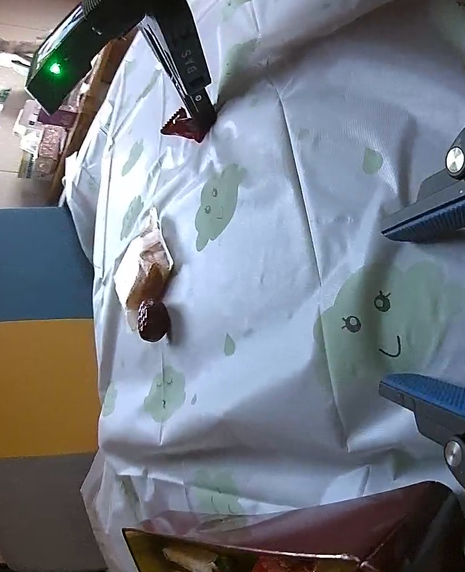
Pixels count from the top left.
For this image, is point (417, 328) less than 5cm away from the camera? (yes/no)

no

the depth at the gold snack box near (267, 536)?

approximately 10.6cm

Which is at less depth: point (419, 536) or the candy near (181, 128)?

point (419, 536)

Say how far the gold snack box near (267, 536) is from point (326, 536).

approximately 3.3cm

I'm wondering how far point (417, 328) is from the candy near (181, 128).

approximately 24.2cm

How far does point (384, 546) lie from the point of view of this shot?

approximately 6.3cm

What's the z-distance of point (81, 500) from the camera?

approximately 74.6cm

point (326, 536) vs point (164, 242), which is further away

point (164, 242)

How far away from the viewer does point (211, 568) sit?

approximately 16.3cm

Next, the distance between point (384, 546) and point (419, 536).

approximately 1.6cm

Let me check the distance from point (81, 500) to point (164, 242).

approximately 86.2cm

